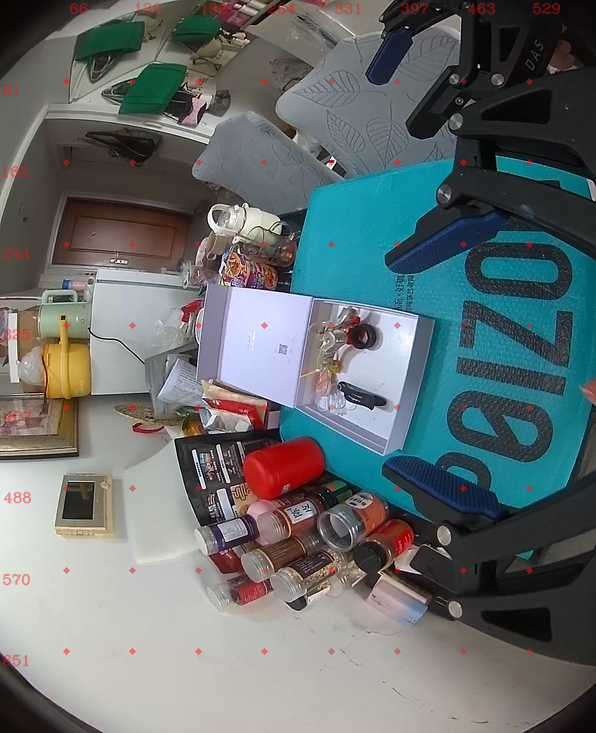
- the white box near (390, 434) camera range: 41cm.
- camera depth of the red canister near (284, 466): 52cm.
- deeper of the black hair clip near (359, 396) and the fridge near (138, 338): The fridge.
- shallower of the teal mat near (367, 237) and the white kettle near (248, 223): The teal mat.
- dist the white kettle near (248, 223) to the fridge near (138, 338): 70cm.
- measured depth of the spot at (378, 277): 48cm.
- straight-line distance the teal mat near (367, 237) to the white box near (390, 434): 36cm.
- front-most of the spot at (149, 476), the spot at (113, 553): The spot at (113, 553).
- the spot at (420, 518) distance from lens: 42cm.
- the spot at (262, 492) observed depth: 50cm.
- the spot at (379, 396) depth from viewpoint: 48cm.
